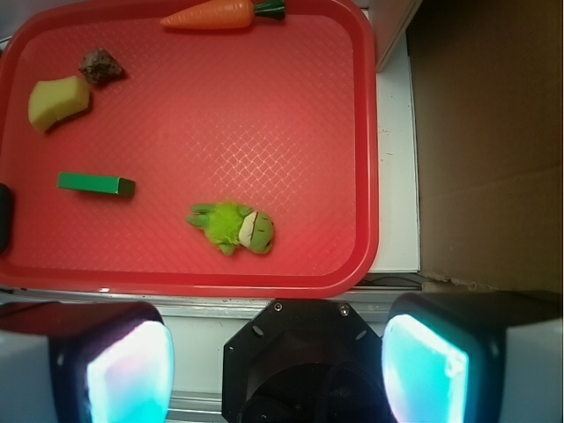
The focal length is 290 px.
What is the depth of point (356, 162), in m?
0.284
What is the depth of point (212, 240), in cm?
25.7
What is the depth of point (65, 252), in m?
0.289
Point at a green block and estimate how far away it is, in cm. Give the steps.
Position in the image: (95, 184)
Endpoints: (59, 178), (135, 189)
Span in pixels = sqrt((135 - 59)**2 + (189 - 178)**2) = 77 px
True span ~ 6.9 cm
Depth = focal length * true span / span in pixels = 290 * 6.9 / 77 = 26.0 cm
